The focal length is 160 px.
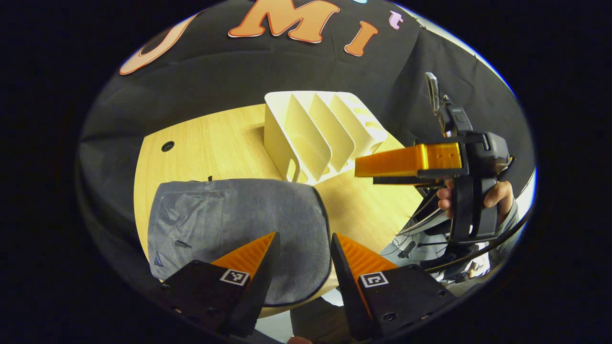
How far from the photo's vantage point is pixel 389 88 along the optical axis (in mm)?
602

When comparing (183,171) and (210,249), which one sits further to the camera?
(183,171)

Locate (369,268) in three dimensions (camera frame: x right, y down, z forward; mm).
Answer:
(42, 69, 75)

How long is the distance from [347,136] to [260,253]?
0.38 m

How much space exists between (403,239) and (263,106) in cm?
183.9

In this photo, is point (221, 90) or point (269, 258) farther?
point (221, 90)

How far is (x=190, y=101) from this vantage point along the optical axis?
1.325ft

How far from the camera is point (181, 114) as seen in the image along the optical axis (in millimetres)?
429

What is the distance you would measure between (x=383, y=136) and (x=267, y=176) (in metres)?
0.36

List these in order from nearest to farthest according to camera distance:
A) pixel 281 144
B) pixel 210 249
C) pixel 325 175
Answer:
pixel 210 249 → pixel 281 144 → pixel 325 175

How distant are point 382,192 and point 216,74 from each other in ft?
2.57

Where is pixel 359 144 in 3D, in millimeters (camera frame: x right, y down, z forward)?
(169, -103, 440)

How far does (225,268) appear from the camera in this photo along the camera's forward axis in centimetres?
6.6

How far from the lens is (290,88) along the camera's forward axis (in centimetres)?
59.8

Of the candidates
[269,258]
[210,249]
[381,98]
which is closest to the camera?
[269,258]

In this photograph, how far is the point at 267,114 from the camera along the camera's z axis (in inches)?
14.77

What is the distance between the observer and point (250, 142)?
0.49 metres

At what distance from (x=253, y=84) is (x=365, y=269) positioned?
2.346 ft

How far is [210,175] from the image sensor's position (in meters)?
0.38

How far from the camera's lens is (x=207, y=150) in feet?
1.42

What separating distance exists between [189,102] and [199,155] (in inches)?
10.64

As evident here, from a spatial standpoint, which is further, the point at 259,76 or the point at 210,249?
the point at 259,76

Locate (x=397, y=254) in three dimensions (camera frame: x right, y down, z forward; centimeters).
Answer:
(96.8, 95.2, 117.0)
